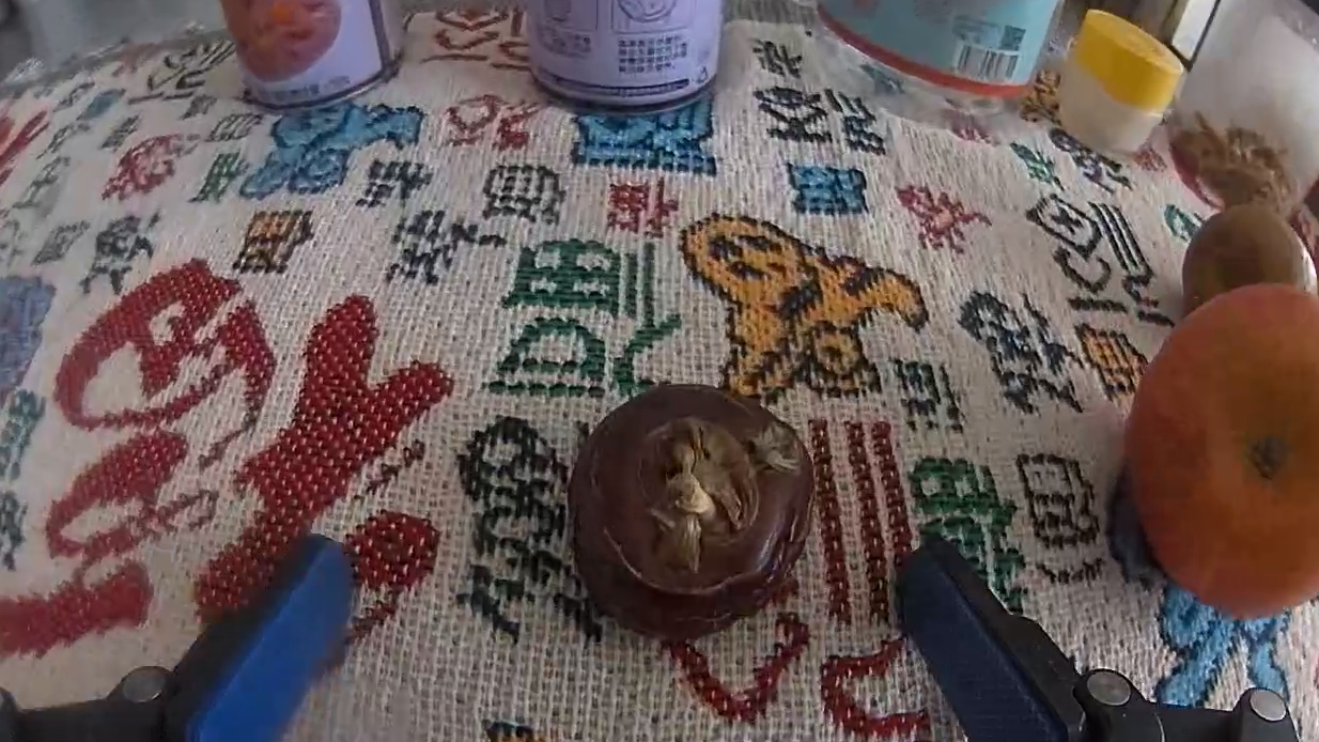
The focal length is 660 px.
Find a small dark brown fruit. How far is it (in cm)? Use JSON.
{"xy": [688, 490], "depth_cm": 9.7}
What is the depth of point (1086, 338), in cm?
14.4
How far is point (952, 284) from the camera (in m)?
0.153
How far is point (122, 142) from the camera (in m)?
0.197
